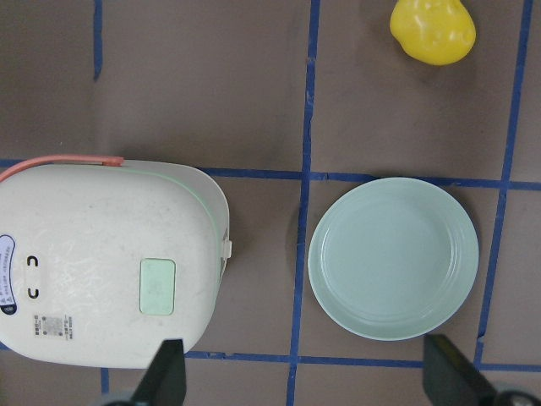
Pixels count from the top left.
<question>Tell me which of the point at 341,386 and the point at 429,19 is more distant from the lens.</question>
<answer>the point at 341,386</answer>
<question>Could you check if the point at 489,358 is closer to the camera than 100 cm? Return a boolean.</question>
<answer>true</answer>
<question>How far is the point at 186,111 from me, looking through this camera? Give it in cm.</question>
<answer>46.2 cm</answer>
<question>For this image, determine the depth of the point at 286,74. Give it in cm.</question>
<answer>45.4 cm</answer>
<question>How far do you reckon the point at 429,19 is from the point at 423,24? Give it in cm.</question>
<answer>0.7 cm</answer>
